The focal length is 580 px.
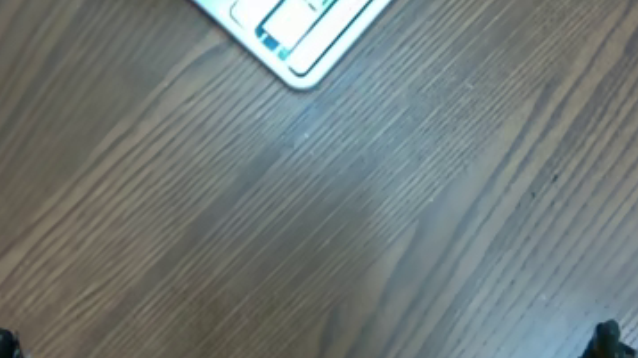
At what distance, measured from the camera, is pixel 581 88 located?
333 mm

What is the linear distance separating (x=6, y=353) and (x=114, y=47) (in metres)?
0.28

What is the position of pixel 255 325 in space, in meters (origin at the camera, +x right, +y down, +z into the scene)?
(-0.037, 0.084, 0.335)

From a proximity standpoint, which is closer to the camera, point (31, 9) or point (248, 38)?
point (248, 38)

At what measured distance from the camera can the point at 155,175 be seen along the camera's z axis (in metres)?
0.34

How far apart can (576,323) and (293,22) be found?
232 mm

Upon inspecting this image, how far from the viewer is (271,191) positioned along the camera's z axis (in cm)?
33.6

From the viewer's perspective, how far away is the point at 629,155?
332 mm

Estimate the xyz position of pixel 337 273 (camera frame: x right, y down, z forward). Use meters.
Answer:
(0.010, 0.054, 0.335)

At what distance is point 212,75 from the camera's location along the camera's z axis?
1.106 ft

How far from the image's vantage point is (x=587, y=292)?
1.087 feet

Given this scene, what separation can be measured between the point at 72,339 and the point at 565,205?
0.969ft

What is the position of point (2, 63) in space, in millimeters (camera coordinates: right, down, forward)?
(-190, -70, 340)

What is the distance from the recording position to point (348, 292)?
334mm

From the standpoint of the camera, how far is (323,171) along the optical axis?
335 millimetres

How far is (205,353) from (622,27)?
1.001ft

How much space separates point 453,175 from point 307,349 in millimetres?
130

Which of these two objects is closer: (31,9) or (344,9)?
(344,9)

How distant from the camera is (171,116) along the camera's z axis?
33.7 centimetres
